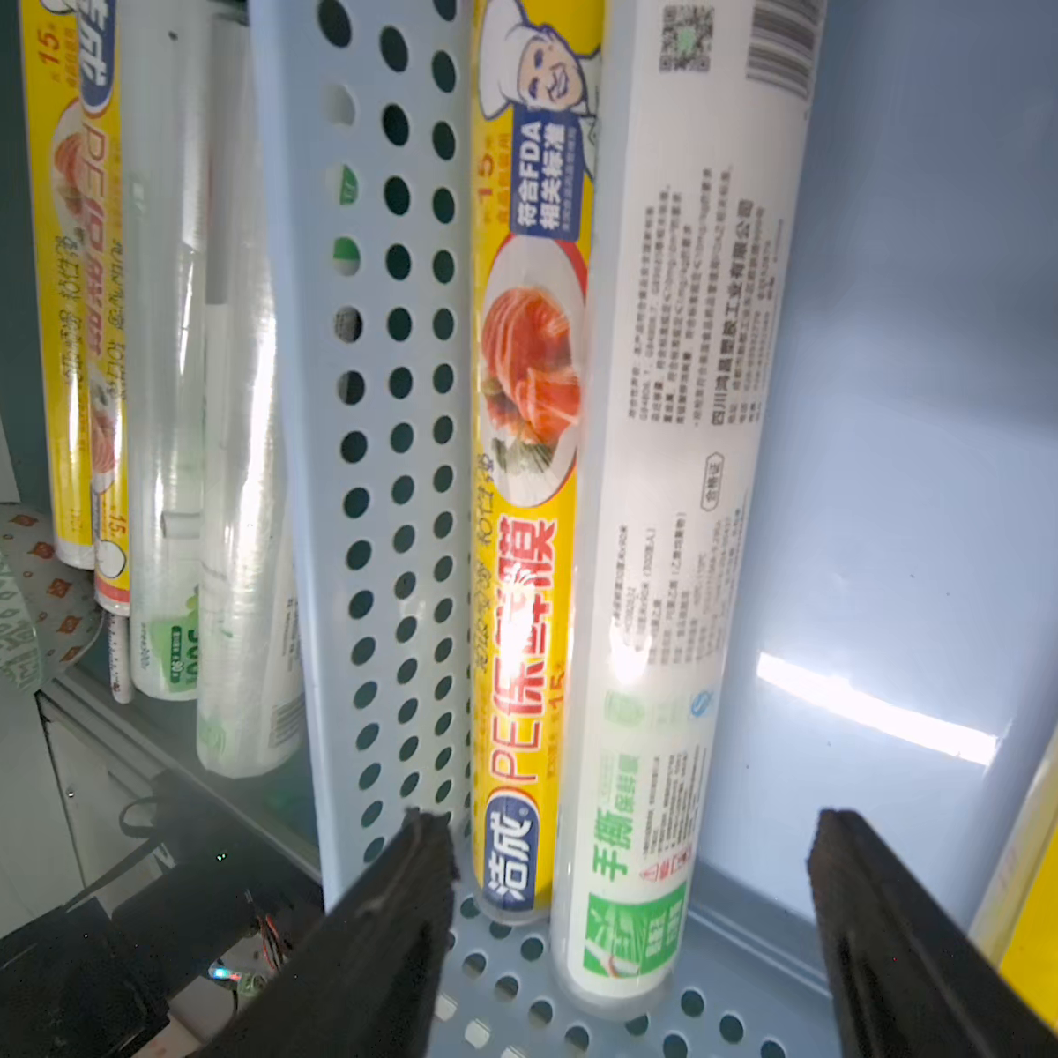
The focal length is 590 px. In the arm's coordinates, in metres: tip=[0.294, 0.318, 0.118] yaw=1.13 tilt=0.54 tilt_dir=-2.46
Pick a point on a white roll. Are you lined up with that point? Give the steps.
White roll: pixel (251, 644)
Going straight down, the gripper lands at: (774, 624)
Error right in the image ≈ -0.222 m
Error up in the image ≈ -0.043 m
Image right, in the arm's axes = (cos(yaw), sin(yaw)) = (cos(1.13), sin(1.13)) = (0.427, 0.904)
Image up, in the arm's axes = (-sin(yaw), cos(yaw)) = (-0.904, 0.427)
Move = error right × image right + error up × image up = -0.222 × (0.427, 0.904) + (-0.043) × (-0.904, 0.427) = (-0.056, -0.219) m
Target = tip + move = (0.294, 0.318) + (-0.056, -0.219) = (0.238, 0.099) m
Length of the move = √((-0.056)² + (-0.219)²) = 0.226 m
Lined up (within 0.02 m)? 0.226 ≥ 0.02, so no
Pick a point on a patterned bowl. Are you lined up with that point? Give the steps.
Patterned bowl: pixel (28, 600)
Going straight down, the gripper lands at: (774, 624)
Error right in the image ≈ -0.406 m
Error up in the image ≈ -0.051 m (measured in the arm's xy plane; from this camera angle, the point appears above the landing spot)
Image right, in the arm's axes = (cos(yaw), sin(yaw)) = (cos(1.13), sin(1.13)) = (0.427, 0.904)
Image up, in the arm's axes = (-sin(yaw), cos(yaw)) = (-0.904, 0.427)
Move = error right × image right + error up × image up = -0.406 × (0.427, 0.904) + (-0.051) × (-0.904, 0.427) = (-0.127, -0.389) m
Target = tip + move = (0.294, 0.318) + (-0.127, -0.389) = (0.167, -0.071) m
Length of the move = √((-0.127)² + (-0.389)²) = 0.409 m
Lined up (within 0.02 m)? 0.409 ≥ 0.02, so no
